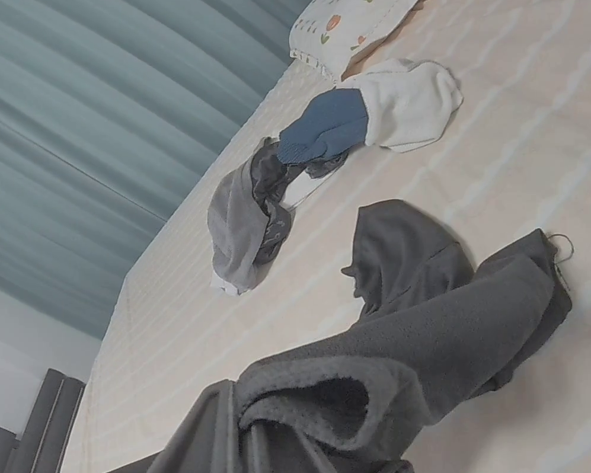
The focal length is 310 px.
Need depth of pixel (207, 38) from the camera. Use feet. Format: JSON Answer: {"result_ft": 4.2}
Need to know if pixel (189, 31) is further from the camera than pixel (46, 399). Format: JSON Answer: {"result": false}
Please report the distance between the lens and pixel (47, 131). Use feet. Format: JSON Answer: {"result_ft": 4.3}
